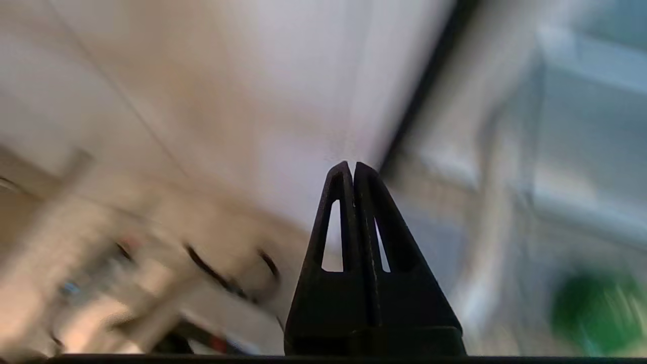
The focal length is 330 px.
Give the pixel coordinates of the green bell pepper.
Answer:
[596, 309]

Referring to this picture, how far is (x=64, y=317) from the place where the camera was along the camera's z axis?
0.996 metres

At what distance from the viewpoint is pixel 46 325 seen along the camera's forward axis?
984mm

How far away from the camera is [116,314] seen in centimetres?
100.9

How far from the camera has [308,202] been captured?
32.44 inches

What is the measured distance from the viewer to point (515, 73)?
0.316 meters

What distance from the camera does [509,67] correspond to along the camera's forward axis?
0.312 m
